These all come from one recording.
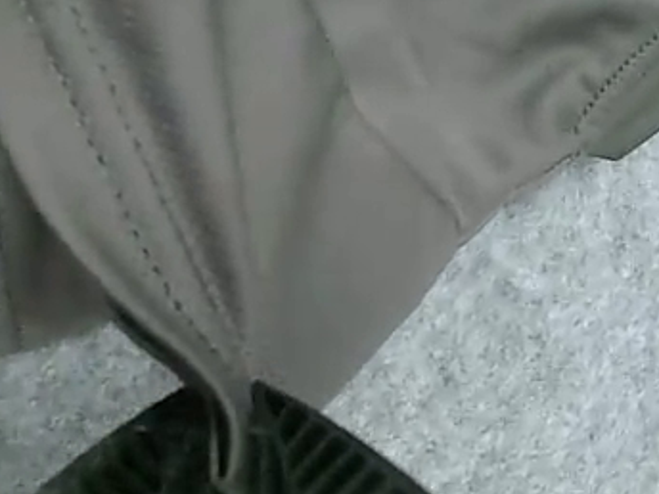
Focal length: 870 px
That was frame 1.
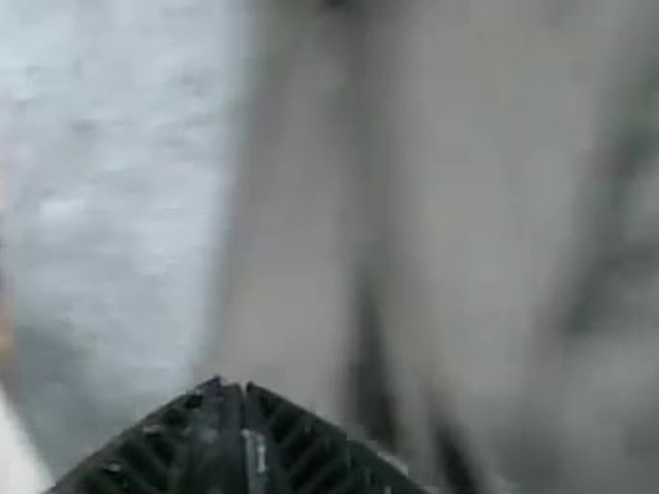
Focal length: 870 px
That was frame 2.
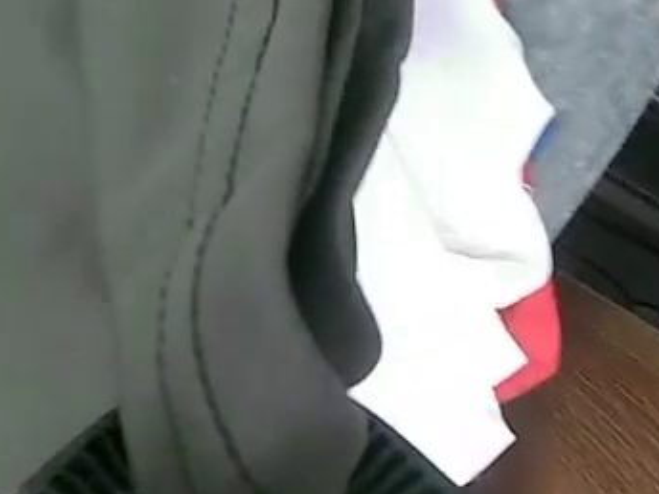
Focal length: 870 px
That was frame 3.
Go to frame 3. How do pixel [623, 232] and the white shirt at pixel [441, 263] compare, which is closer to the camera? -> The white shirt at pixel [441, 263].
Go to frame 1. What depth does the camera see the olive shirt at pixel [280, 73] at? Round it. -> Approx. 20 centimeters.
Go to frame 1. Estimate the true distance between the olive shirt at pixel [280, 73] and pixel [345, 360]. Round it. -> Approx. 7 centimeters.
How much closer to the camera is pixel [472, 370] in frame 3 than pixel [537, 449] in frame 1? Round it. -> 6 centimeters.
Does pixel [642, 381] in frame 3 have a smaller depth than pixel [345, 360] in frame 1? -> No.
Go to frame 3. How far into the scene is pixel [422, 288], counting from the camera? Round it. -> Approx. 23 centimeters.
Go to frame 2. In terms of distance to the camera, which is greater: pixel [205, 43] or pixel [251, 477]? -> Pixel [205, 43].
